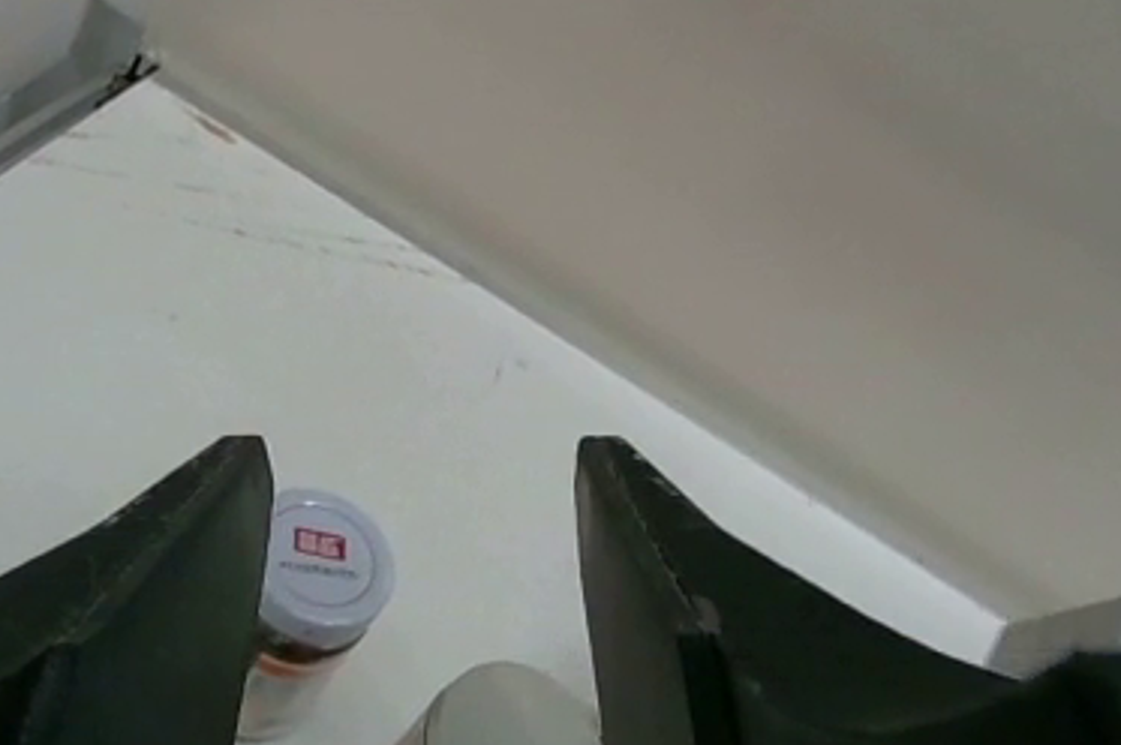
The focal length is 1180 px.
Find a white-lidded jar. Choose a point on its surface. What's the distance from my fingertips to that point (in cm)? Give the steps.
Where the fingertips would meet: at (418, 462), depth ≈ 14.9 cm
White-lidded jar: at (329, 563), depth ≈ 43.8 cm
Ahead = object depth − fingertip depth = 43.8 − 14.9 = 28.9 cm
Right of the fingertips ≈ -4.3 cm
Down from the fingertips ≈ 7.0 cm
Distance = √(ahead² + right² + down²) = √(28.9² + (-4.3)² + 7.0²) = 30.0 cm
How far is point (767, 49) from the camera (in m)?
0.654
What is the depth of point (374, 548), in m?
0.452
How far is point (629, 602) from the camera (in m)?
0.107
